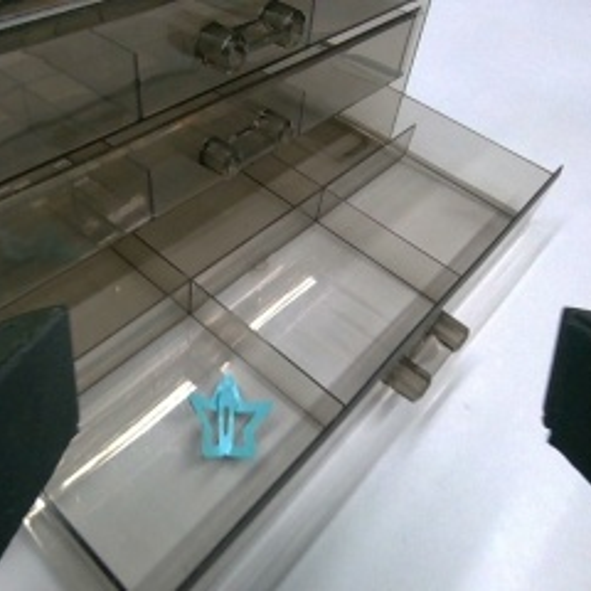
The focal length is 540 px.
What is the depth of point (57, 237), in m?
0.14
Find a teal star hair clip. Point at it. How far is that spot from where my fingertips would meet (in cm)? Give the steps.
Where the fingertips would meet: at (312, 326), depth: about 11.2 cm
Teal star hair clip: at (217, 410), depth: about 16.1 cm
Forward = object depth - fingertip depth = 16.1 - 11.2 = 4.9 cm
Right of the fingertips: about -2.4 cm
Down from the fingertips: about 2.8 cm
Straight-line distance = sqrt(forward^2 + right^2 + down^2) = sqrt(4.9^2 + (-2.4)^2 + 2.8^2) = 6.1 cm
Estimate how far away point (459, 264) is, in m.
0.22
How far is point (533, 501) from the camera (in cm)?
15.5
